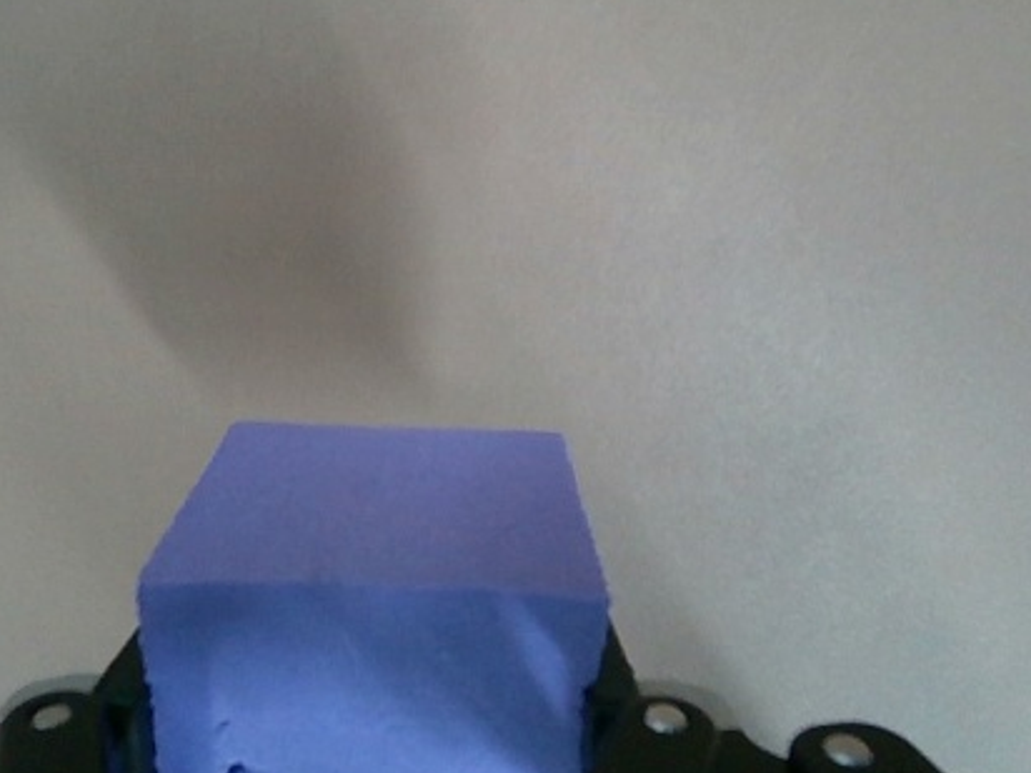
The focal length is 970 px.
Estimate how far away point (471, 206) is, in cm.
25.1
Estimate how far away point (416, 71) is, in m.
0.241
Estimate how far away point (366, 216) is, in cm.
25.3
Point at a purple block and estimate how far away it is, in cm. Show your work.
Position in the image: (376, 599)
Edges: (146, 654), (599, 654)
Size in the image = 599 - 146 = 453 px
Real size ≈ 5.7 cm
Depth = focal length * real size / size in the image = 970 * 5.7 / 453 = 12.2 cm
